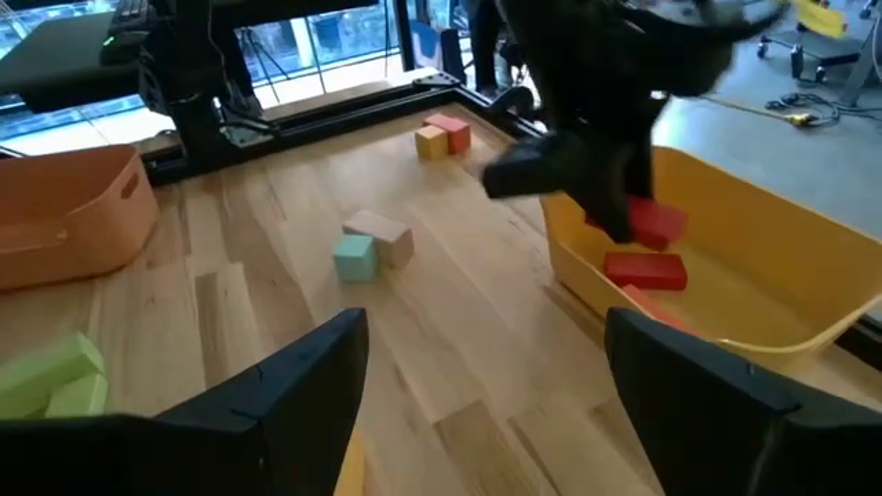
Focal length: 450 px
How far off is the yellow tray at column 786, row 267 from whoever took this picture? I need it in cm. 32.6
Tell the distance of the fingers tips to the teal cube at column 356, row 250. I need it in cm. 29.4
I need to line up with the yellow tray at column 786, row 267. How far sideways? I need it in cm. Use signs: + is right. +23.6
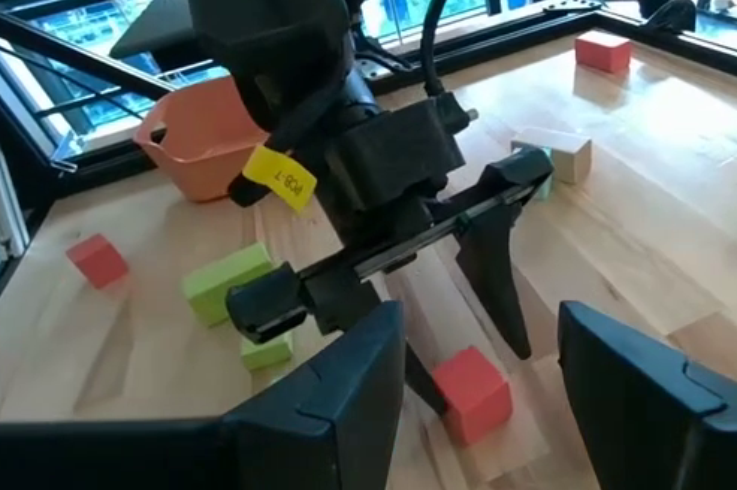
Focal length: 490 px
How far off is the light green bar block at column 230, row 272 from whoever took this picture? I need it in cm. 33.7
I need to line up with the light green bar block at column 230, row 272. How far sideways? I need it in cm. Use signs: + is right. -15.7
